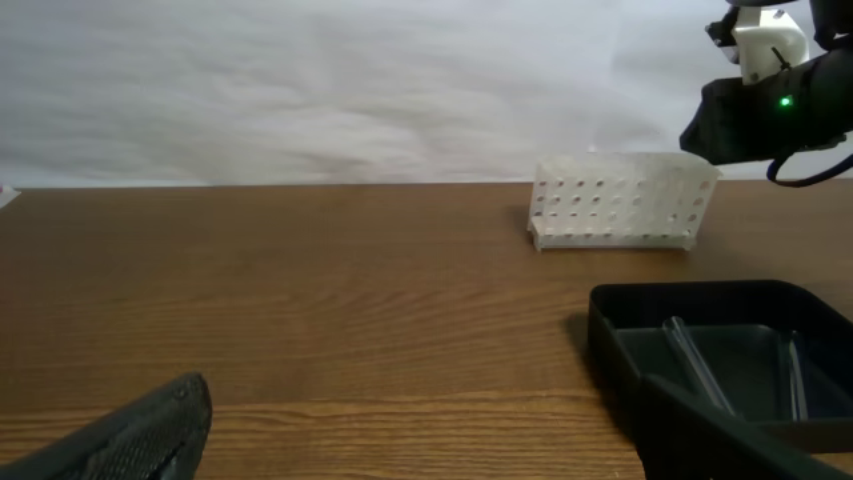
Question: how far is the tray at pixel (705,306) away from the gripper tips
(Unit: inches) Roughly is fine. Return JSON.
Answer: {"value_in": 14}

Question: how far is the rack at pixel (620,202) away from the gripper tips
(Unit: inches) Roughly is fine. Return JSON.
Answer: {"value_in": 17}

